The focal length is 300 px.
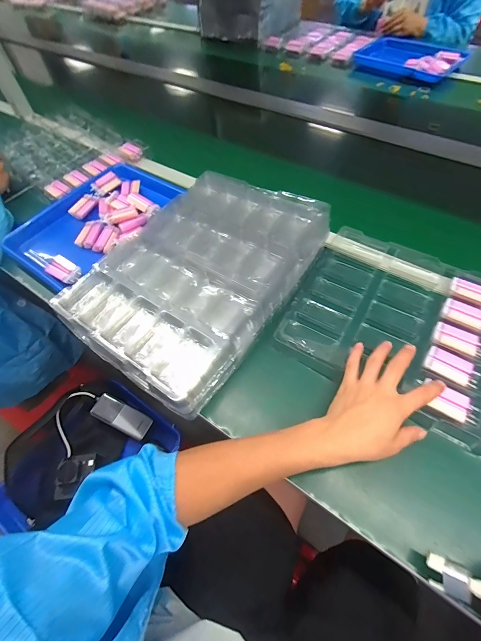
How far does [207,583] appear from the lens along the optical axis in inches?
17.18

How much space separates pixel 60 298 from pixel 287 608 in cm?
58.0

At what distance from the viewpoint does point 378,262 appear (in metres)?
0.552

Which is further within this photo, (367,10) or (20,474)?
(367,10)

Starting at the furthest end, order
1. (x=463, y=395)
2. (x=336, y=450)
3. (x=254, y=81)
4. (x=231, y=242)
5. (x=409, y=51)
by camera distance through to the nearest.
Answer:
(x=254, y=81), (x=409, y=51), (x=231, y=242), (x=463, y=395), (x=336, y=450)

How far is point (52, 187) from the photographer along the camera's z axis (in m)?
0.715

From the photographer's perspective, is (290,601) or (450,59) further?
(450,59)

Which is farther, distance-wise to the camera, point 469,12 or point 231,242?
point 469,12

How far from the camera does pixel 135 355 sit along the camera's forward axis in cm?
44.4

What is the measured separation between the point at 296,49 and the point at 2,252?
1.343m

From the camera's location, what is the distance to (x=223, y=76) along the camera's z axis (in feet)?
5.019

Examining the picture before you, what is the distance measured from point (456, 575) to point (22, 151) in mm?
1274

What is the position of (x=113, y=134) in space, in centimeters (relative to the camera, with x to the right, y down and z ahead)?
(-36.9, -54.4, 88.4)

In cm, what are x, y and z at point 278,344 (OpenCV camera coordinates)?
(6.1, 3.8, 48.7)

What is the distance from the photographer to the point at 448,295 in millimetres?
503

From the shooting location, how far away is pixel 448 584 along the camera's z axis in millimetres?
304

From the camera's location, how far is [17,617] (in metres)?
0.202

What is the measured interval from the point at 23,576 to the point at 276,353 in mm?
368

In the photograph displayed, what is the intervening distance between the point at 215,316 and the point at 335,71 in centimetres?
126.2

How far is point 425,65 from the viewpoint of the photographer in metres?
1.006

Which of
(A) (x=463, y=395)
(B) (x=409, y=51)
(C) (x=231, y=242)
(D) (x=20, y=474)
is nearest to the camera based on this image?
(A) (x=463, y=395)

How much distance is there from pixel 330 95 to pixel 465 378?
181.2cm

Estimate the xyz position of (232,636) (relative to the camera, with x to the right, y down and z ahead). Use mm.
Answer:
(-10, 408, 391)
